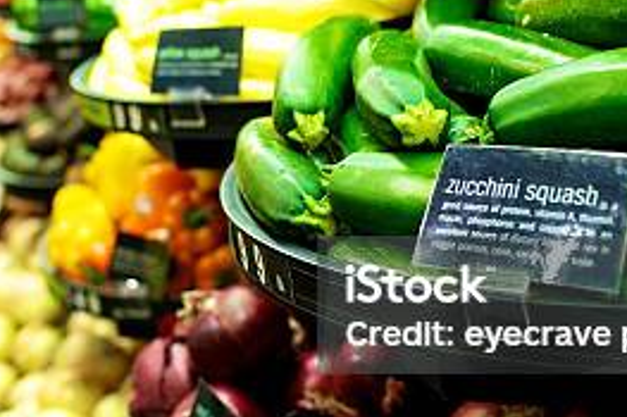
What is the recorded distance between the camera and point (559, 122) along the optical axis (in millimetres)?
1189

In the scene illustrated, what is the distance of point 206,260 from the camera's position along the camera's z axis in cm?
240

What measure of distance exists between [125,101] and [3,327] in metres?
1.25

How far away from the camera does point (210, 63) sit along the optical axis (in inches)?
74.6

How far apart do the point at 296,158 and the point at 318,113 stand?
61 mm

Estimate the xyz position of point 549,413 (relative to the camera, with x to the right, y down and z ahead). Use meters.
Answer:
(0.24, 0.21, 1.45)

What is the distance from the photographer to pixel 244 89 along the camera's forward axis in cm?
191

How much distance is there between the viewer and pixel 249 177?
1438 mm

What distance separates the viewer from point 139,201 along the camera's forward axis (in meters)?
2.53

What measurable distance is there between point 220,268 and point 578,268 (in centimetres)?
143

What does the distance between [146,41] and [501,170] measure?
1217 mm

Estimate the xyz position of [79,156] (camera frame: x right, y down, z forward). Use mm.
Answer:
(-541, -121, 3196)

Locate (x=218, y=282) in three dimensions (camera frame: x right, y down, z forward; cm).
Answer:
(-16, 13, 236)

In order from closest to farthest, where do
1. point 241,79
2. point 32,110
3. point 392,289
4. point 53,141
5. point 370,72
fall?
point 392,289 < point 370,72 < point 241,79 < point 53,141 < point 32,110

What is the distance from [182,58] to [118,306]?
0.59 m

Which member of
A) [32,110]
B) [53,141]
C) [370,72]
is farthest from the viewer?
[32,110]

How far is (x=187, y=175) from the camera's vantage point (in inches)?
101

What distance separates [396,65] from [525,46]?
0.43 ft

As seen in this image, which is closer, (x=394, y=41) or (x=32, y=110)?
(x=394, y=41)

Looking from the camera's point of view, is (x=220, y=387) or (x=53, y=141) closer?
(x=220, y=387)

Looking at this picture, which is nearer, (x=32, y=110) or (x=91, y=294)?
(x=91, y=294)

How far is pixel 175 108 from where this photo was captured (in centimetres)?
188

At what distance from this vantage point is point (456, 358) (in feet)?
3.61
